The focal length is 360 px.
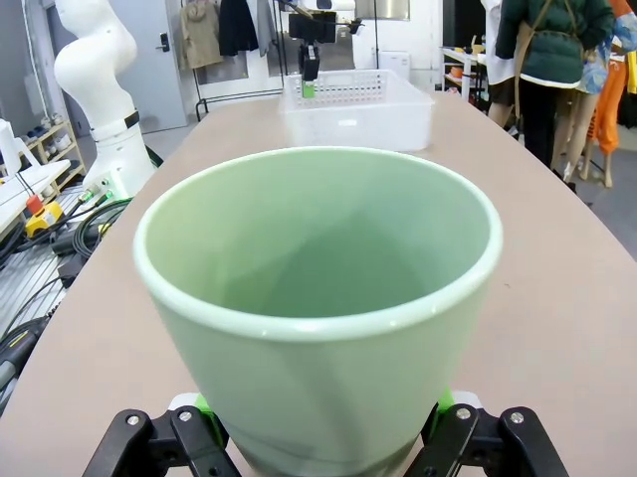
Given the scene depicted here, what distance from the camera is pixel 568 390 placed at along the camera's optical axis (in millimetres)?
190

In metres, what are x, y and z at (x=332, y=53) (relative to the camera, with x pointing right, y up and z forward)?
(0.124, 2.075, 3.384)

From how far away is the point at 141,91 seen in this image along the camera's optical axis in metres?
3.170

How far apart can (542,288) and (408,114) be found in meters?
0.294

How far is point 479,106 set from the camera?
2.397 meters

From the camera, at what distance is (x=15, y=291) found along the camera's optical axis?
531 millimetres

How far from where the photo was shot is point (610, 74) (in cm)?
153.5

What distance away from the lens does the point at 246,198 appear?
0.109m

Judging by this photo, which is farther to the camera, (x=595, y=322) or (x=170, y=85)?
(x=170, y=85)

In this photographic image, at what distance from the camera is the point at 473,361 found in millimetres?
222

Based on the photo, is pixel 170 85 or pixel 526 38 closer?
pixel 526 38

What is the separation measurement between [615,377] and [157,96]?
395.4 centimetres

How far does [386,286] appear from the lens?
0.122m

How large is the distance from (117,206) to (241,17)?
10.498ft

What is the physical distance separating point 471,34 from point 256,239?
394.9cm

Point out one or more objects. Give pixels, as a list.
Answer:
- cup (319,318)

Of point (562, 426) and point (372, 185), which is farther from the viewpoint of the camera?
point (562, 426)

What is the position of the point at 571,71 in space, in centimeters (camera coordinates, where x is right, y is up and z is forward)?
(113.6, 82.1, 120.8)
